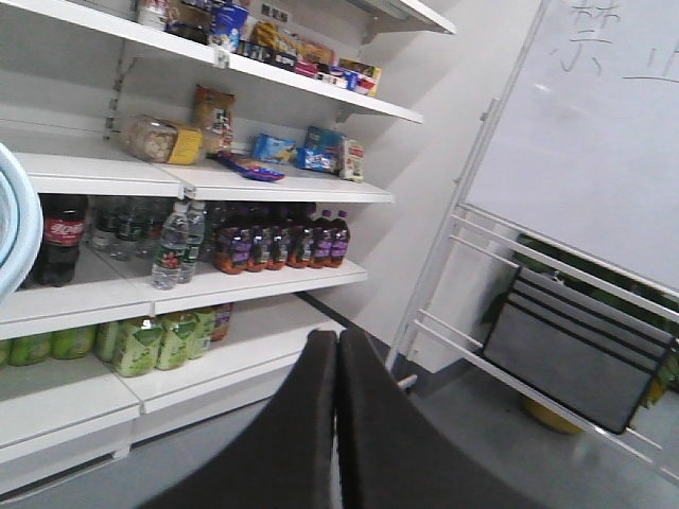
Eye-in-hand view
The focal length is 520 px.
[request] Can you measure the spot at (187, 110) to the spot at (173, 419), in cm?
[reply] They're about 85.1 cm apart.
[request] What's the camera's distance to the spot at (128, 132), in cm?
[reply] The depth is 125.7 cm.
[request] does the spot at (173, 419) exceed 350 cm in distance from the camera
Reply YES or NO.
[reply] NO.
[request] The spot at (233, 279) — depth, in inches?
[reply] It's 59.2 in away.
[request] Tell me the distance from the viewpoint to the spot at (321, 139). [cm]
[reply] It's roughly 183.7 cm from the lens.
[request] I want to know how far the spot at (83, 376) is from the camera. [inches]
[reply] I'd say 51.6 in.
